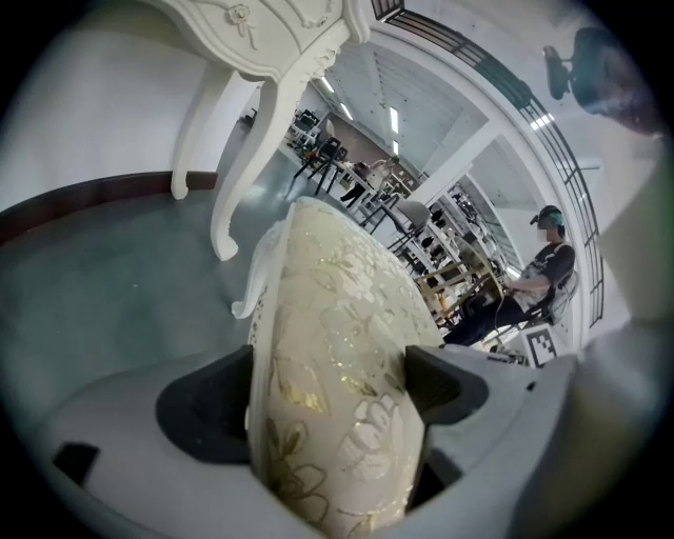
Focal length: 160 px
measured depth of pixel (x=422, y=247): 269.2 cm
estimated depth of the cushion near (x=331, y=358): 8.1 cm
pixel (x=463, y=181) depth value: 172.5 cm
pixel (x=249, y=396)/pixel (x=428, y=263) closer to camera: pixel (x=249, y=396)
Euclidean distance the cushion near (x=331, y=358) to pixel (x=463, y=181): 279.0 cm
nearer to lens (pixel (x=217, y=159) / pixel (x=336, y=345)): pixel (x=336, y=345)
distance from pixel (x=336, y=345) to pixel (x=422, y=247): 309.0 cm
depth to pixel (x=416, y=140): 352.7 cm
